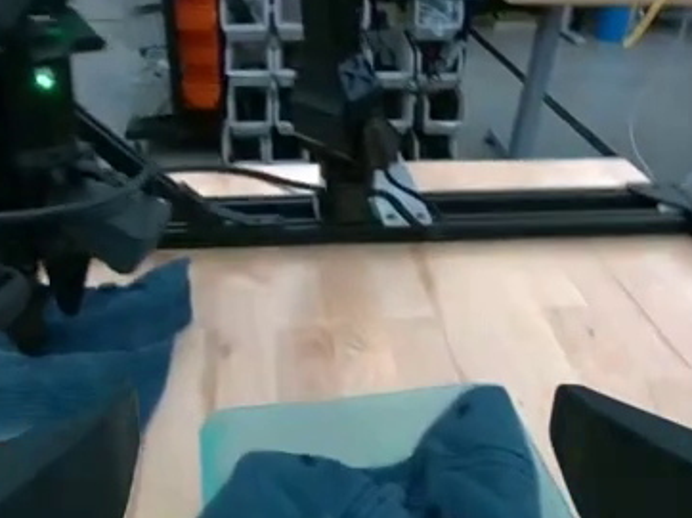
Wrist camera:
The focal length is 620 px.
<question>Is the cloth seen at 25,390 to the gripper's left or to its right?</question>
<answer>left</answer>
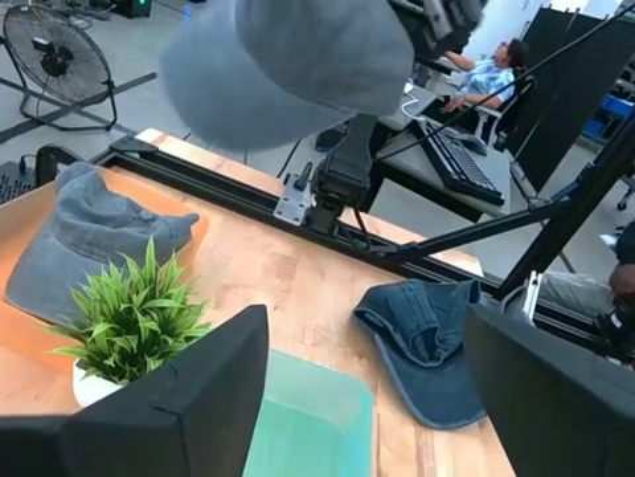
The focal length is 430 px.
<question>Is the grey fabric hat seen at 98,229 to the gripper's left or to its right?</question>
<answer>left</answer>
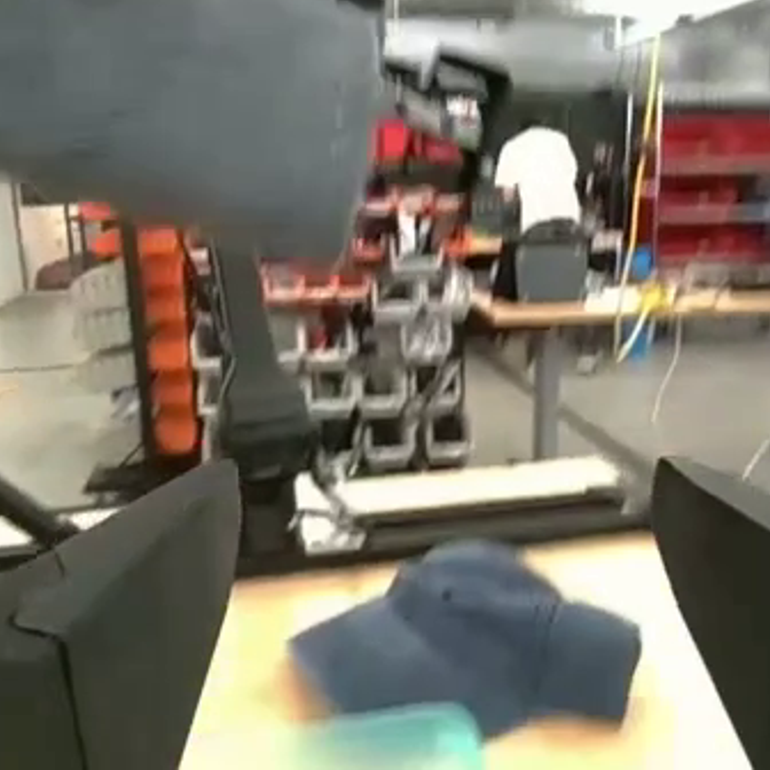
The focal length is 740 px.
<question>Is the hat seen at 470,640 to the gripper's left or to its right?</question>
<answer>right</answer>
